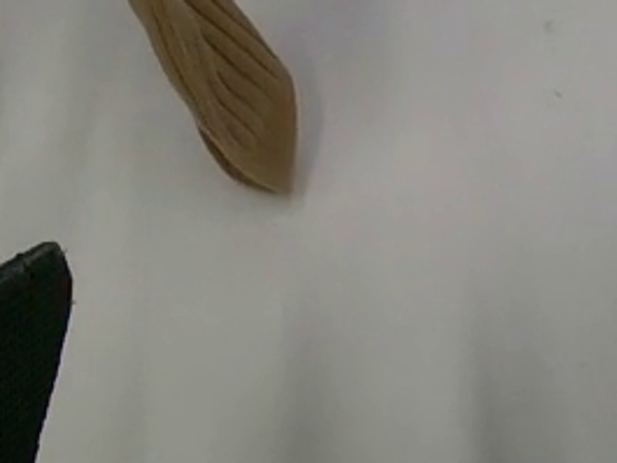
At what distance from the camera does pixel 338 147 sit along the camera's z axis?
296mm

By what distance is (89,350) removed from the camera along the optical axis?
285mm

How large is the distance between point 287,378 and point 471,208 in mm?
74

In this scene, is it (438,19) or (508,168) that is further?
(438,19)

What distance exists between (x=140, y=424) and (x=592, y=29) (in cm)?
18.9

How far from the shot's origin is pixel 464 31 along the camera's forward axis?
0.30 metres

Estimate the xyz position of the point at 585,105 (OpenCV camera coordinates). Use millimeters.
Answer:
(88, -40, 281)

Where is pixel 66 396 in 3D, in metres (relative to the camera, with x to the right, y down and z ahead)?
(-0.072, 0.049, 0.280)

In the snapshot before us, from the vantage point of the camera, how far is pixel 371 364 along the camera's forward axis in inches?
10.26

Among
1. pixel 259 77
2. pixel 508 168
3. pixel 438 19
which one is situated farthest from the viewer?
pixel 438 19

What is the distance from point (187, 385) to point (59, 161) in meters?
0.10

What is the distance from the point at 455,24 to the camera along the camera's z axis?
1.010 feet

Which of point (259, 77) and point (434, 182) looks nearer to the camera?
point (259, 77)

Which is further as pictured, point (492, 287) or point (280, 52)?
point (280, 52)

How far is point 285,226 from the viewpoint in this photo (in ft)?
0.94

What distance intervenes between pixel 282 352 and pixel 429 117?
8.9cm

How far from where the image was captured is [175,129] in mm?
317

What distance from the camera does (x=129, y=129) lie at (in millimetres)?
321

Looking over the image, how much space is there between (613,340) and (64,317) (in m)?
0.15

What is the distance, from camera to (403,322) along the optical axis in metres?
0.26

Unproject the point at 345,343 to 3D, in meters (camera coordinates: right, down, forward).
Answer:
(0.011, 0.032, 0.266)

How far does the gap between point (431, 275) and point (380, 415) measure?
0.04 m

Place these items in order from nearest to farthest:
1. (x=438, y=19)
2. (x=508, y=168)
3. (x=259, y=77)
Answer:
(x=259, y=77)
(x=508, y=168)
(x=438, y=19)
